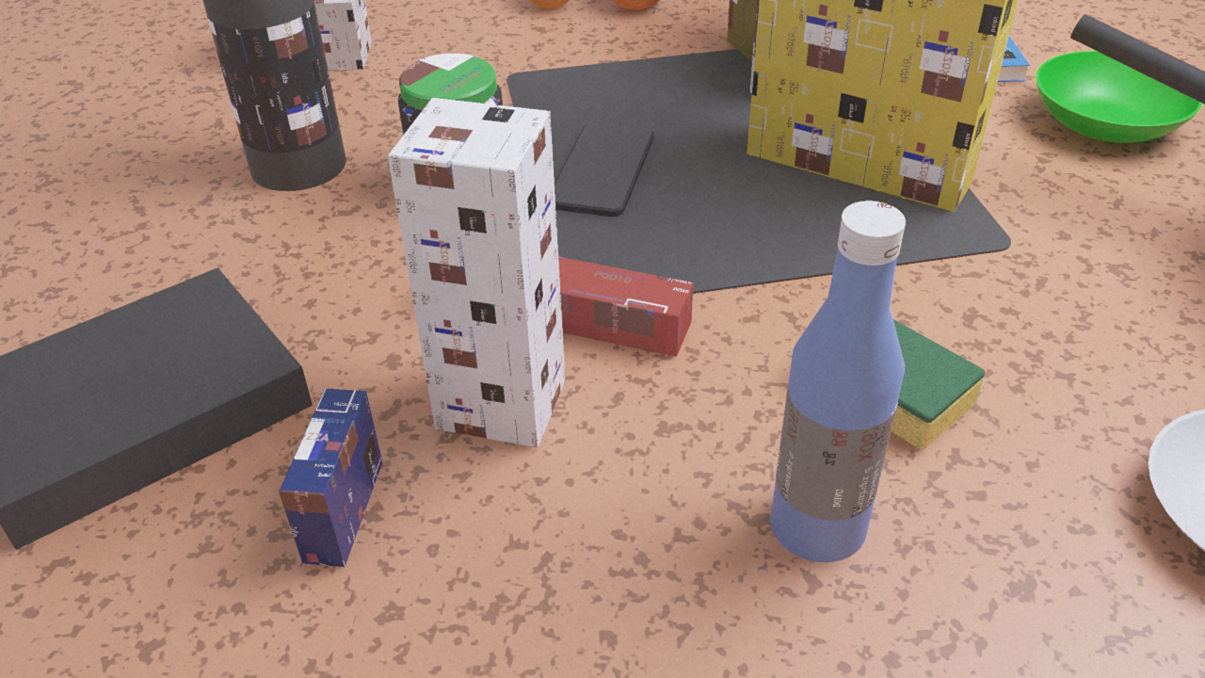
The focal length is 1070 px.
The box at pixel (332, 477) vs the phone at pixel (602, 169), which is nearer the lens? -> box
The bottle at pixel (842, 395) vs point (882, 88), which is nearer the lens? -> bottle at pixel (842, 395)
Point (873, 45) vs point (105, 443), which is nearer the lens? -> point (105, 443)
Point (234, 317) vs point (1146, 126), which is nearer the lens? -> point (234, 317)
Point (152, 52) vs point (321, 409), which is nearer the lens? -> point (321, 409)
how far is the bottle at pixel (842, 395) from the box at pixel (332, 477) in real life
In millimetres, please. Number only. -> 292
